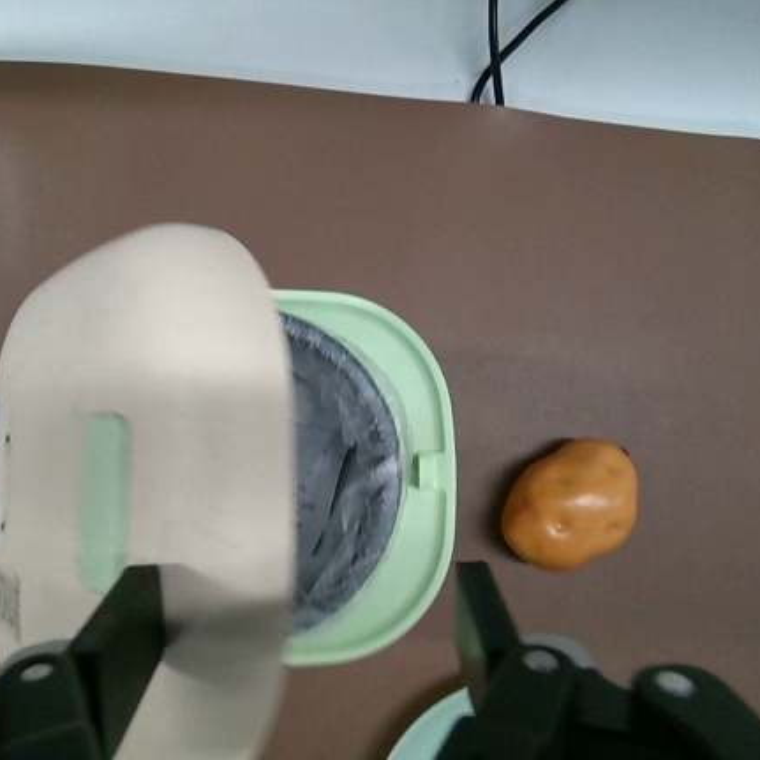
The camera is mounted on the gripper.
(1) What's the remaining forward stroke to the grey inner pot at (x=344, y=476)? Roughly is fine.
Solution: Approximately 0.12m.
